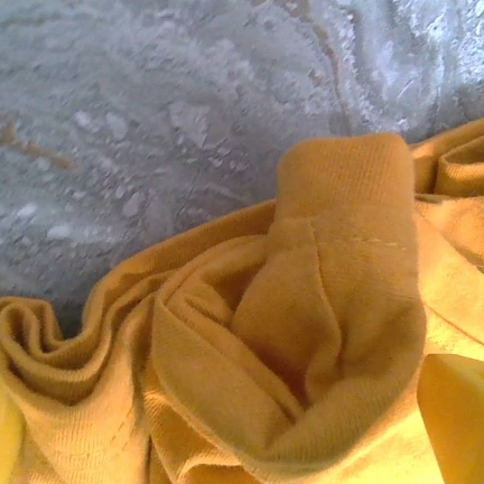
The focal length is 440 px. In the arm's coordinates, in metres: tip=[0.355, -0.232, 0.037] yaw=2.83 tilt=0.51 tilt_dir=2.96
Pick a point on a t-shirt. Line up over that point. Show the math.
T-shirt: at (320, 316)
Where the gripper would land: (220, 381)
Offset right in the picture ~ 0.015 m
Offset up in the picture ~ 0.018 m
Picture right, in the arm's axes = (cos(yaw), sin(yaw)) = (cos(2.83), sin(2.83)) = (-0.952, 0.307)
Picture up, in the arm's axes = (-sin(yaw), cos(yaw)) = (-0.307, -0.952)
Move = offset right * picture right + offset up * picture up = 0.015 * (-0.952, 0.307) + 0.018 * (-0.307, -0.952) = (-0.020, -0.013) m
Target = tip + move = (0.355, -0.232) + (-0.020, -0.013) = (0.335, -0.245) m
Length of the move = sqrt((-0.020)**2 + (-0.013)**2) = 0.024 m
Already lined up (within 0.02 m)? 0.024 >= 0.02, so no
